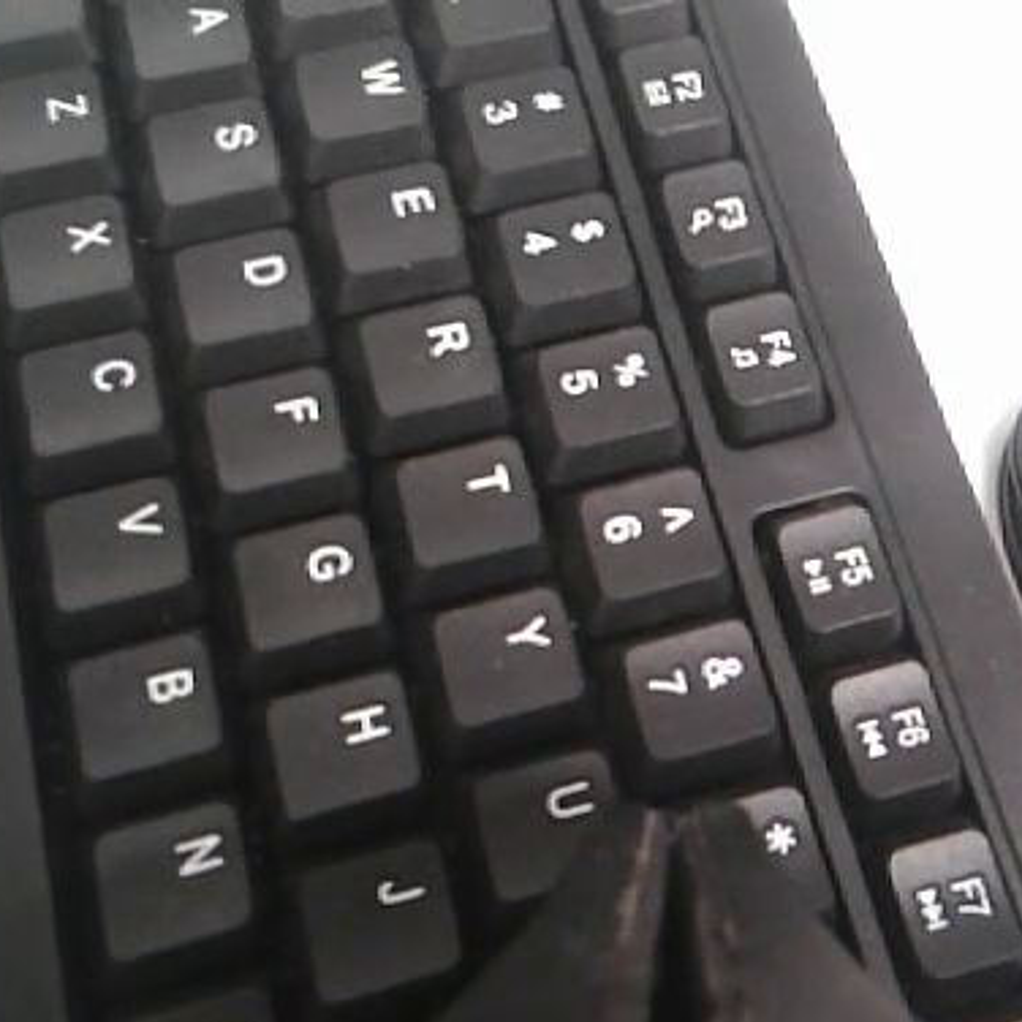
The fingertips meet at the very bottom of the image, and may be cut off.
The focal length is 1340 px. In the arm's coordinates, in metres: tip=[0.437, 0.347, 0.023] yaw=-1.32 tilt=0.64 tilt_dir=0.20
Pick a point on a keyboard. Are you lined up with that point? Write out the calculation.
Keyboard: pixel (275, 487)
Going straight down, the gripper lands at: (660, 976)
Gap right in the image: about -0.044 m
Gap up in the image: about 0.053 m
Image right, in the arm's axes = (cos(yaw), sin(yaw)) = (cos(-1.32), sin(-1.32)) = (0.248, -0.969)
Image up, in the arm's axes = (-sin(yaw), cos(yaw)) = (0.969, 0.248)
Move = gap right * image right + gap up * image up = -0.044 * (0.248, -0.969) + 0.053 * (0.969, 0.248) = (0.040, 0.056) m
Target = tip + move = (0.437, 0.347) + (0.040, 0.056) = (0.477, 0.403) m
Distance to move = sqrt(0.040^2 + 0.056^2) = 0.069 m
Lined up (within 0.02 m)? 0.069 >= 0.02, so no
